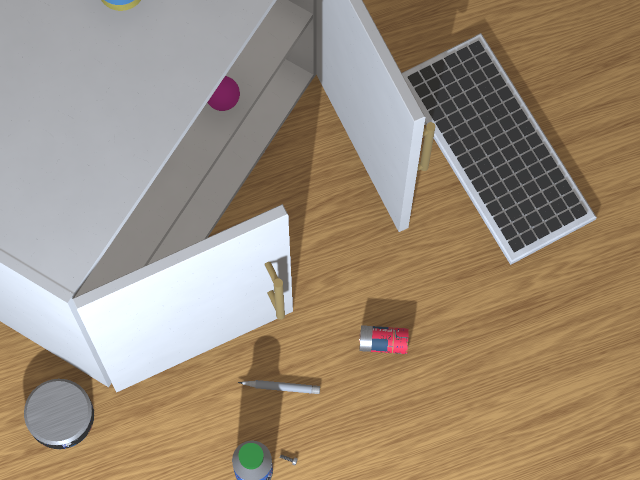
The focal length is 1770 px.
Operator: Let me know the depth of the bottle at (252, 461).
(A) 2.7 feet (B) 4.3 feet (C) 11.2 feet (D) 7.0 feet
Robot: (D)
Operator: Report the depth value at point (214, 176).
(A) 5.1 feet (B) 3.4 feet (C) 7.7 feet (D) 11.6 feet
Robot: (C)
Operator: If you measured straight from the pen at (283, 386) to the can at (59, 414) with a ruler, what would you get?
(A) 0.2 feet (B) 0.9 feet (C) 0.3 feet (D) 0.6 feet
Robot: (B)
